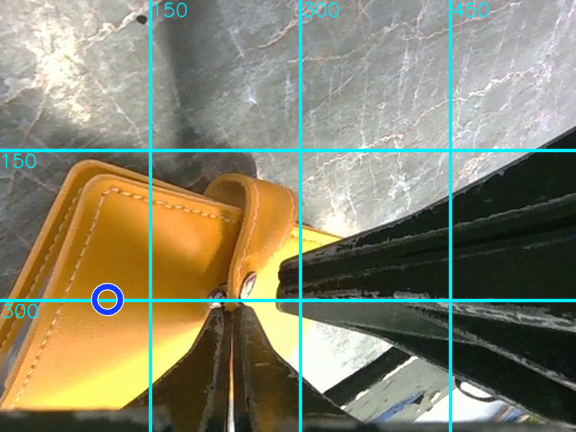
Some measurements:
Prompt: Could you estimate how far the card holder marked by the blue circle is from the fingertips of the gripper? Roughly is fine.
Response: 4 cm

